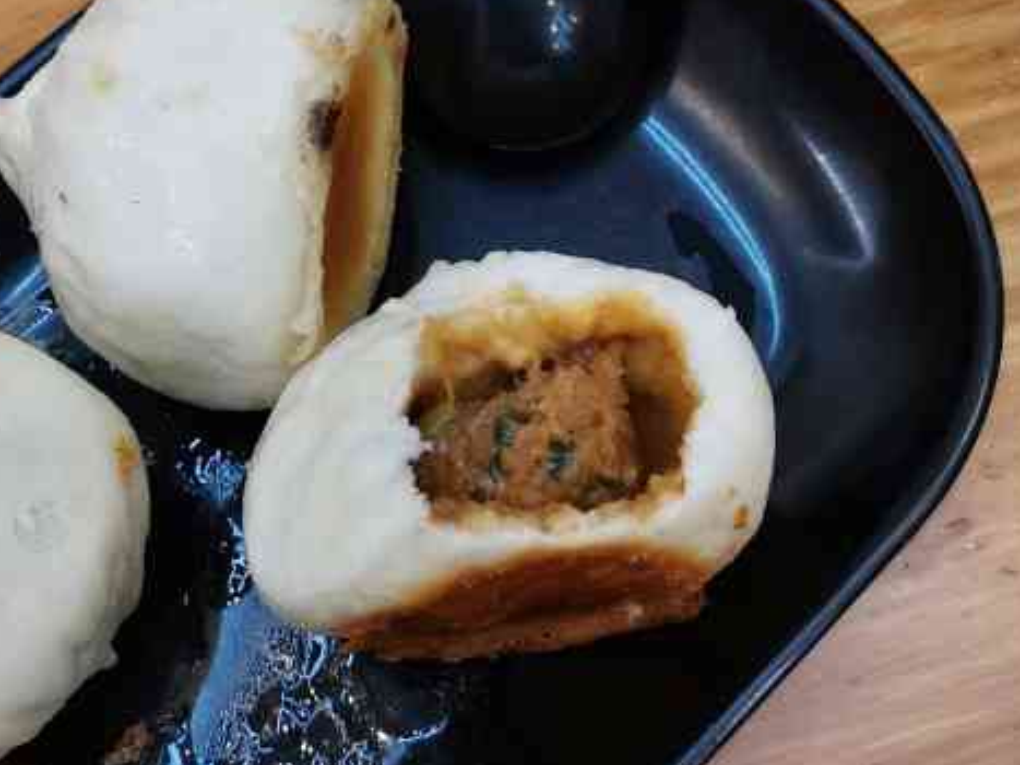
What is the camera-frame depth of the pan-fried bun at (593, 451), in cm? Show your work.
Opposite edges: (247, 468), (774, 468)
Actual size across the line of sight ≈ 7.1 cm
Apparent size = 774 - 247 = 527 px
Focal length ≈ 1530 px
Depth = focal length * actual size / apparent size = 1530 * 7.1 / 527 = 20.6 cm
